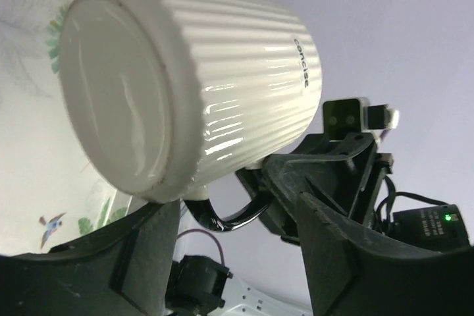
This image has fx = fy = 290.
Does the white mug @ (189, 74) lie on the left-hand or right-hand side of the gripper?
From the hand's current position, the white mug @ (189, 74) is to the left.
